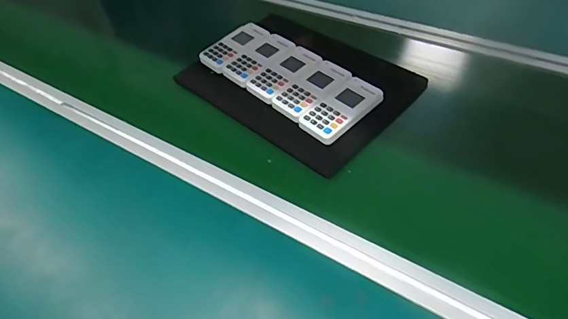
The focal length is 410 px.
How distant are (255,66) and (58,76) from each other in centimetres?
55.6

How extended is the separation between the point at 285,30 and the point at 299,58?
0.08m

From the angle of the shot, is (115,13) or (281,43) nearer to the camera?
(281,43)

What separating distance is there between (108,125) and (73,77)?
0.44m

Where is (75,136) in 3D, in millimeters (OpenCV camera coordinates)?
(-327, -36, 642)

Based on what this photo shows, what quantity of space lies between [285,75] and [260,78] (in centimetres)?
4.0

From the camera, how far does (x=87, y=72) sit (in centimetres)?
101.6

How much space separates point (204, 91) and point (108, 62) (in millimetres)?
461

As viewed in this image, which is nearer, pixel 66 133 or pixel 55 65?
pixel 66 133

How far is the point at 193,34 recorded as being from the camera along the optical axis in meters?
1.81

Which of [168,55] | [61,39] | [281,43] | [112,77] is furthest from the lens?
[168,55]

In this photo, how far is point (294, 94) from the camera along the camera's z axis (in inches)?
24.08

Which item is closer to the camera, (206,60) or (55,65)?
(206,60)

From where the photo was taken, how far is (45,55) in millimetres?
876

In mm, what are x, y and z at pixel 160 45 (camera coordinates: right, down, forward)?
(-517, -475, 1709)

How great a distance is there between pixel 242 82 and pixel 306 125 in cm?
14.3

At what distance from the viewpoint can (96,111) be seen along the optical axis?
2.196 feet

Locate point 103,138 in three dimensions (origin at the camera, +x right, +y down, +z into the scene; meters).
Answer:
(-0.281, -0.033, 0.638)

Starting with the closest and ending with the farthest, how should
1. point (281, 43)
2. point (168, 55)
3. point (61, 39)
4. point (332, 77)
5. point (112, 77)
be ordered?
point (332, 77) → point (281, 43) → point (61, 39) → point (112, 77) → point (168, 55)

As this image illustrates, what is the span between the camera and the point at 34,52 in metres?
0.86

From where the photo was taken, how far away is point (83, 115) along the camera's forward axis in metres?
0.67

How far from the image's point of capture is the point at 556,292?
0.68m

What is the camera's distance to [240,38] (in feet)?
2.33
